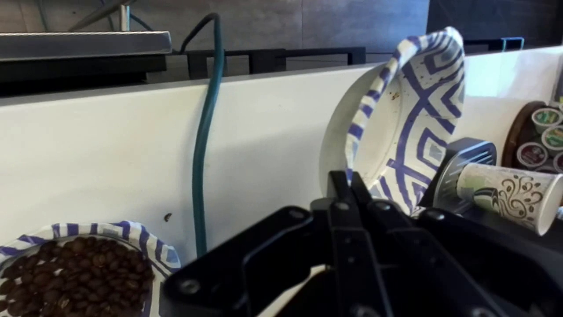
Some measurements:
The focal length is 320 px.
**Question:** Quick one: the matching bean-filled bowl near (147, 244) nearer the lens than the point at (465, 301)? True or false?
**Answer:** false

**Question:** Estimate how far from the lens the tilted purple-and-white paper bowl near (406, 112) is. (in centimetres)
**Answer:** 22 cm

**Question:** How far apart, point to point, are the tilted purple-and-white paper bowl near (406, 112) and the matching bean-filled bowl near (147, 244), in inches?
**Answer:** 8 in

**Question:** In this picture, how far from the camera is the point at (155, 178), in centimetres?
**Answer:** 26 cm

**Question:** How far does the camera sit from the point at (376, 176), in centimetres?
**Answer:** 23 cm

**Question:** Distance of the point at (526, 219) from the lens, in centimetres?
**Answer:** 42 cm

